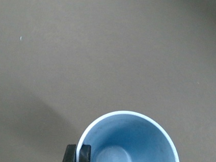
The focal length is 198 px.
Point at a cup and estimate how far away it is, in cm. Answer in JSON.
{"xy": [141, 150], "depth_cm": 19.5}
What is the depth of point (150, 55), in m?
0.391
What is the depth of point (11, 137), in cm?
37.9
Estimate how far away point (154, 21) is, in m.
0.399
